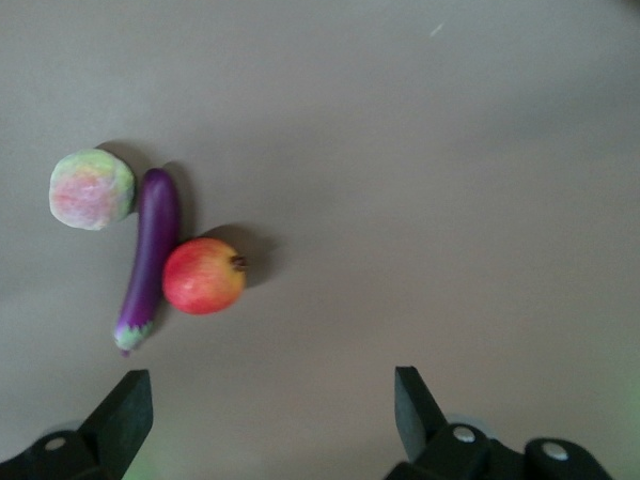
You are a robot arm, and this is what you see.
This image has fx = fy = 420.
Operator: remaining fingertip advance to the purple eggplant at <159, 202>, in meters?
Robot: about 0.229 m
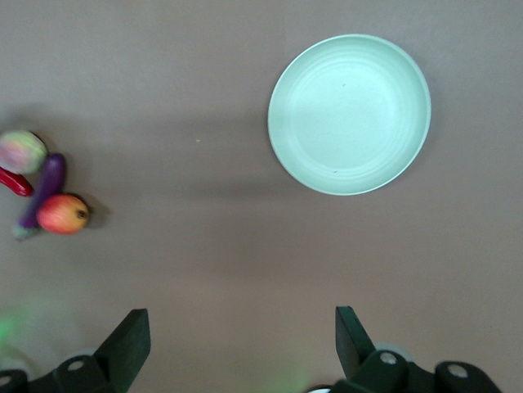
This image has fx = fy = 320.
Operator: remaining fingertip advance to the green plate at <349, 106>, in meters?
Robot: about 0.319 m
